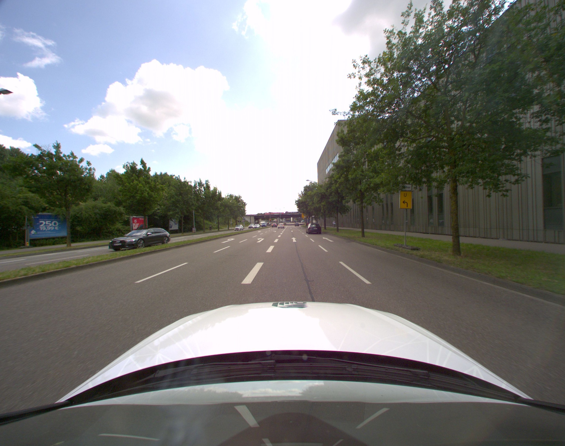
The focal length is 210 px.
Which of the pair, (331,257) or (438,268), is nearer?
(438,268)

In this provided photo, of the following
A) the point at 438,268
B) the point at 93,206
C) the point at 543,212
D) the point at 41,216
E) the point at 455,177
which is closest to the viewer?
the point at 438,268

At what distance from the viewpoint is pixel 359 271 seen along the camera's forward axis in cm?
654

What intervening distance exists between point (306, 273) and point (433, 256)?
5.19 meters

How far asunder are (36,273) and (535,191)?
21345mm

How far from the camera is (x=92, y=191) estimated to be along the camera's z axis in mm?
21412

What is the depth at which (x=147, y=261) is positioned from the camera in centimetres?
871

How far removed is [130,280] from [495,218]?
1943 cm

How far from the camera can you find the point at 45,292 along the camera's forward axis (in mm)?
4757

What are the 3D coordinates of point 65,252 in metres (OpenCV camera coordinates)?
(-16.59, 2.25, 15.87)

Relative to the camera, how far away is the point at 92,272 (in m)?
6.84

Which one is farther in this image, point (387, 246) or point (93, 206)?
point (93, 206)

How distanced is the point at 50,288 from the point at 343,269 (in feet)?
25.1

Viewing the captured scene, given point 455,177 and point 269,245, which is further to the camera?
point 269,245

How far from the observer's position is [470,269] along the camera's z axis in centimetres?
596

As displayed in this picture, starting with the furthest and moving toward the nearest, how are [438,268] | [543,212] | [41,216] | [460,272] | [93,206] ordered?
[93,206] → [41,216] → [543,212] → [438,268] → [460,272]

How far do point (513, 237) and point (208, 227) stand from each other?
65938 mm

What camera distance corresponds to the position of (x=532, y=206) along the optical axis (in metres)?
11.5

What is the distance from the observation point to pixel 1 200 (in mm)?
18883

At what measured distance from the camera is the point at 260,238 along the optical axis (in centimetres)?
2094

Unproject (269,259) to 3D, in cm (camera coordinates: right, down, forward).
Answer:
(-72, 155, 890)

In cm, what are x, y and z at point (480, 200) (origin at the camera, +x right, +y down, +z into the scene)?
(1337, -147, 1453)

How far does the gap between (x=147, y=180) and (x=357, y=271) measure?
30.0m
